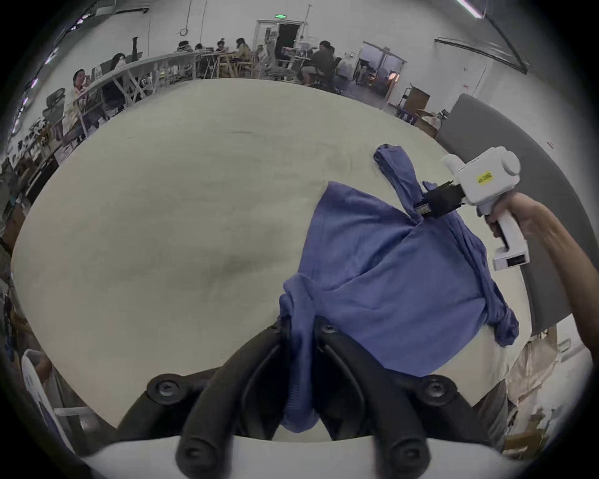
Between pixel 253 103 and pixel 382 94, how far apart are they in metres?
7.676

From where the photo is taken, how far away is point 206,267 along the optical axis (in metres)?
0.170

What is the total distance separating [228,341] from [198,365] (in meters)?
0.039

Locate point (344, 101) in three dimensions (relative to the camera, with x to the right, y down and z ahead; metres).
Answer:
(0.250, -0.782, 0.783)

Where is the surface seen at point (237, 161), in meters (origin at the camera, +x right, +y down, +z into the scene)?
(-0.107, -0.135, 0.273)

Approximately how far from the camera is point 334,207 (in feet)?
0.738

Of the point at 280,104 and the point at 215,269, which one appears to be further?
the point at 280,104

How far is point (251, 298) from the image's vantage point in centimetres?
16.4

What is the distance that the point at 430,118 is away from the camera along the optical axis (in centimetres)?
280.3

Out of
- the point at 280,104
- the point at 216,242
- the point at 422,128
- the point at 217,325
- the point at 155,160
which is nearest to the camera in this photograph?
the point at 217,325

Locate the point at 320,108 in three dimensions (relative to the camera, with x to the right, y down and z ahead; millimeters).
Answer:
(80, -516, 567)

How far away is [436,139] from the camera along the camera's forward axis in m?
0.981

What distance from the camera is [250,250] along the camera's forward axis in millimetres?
191

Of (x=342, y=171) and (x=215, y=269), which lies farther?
(x=342, y=171)

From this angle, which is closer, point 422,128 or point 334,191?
point 334,191

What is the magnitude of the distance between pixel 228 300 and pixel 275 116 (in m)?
0.489

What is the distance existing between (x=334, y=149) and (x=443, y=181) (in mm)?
437

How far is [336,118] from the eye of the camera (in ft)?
1.707

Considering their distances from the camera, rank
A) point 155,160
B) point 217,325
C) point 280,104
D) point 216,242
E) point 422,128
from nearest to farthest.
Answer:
point 217,325 → point 216,242 → point 155,160 → point 280,104 → point 422,128

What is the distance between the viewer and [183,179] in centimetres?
22.9

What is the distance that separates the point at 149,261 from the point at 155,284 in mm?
31

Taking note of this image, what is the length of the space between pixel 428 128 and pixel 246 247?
498.1 centimetres

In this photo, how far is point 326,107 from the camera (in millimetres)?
593
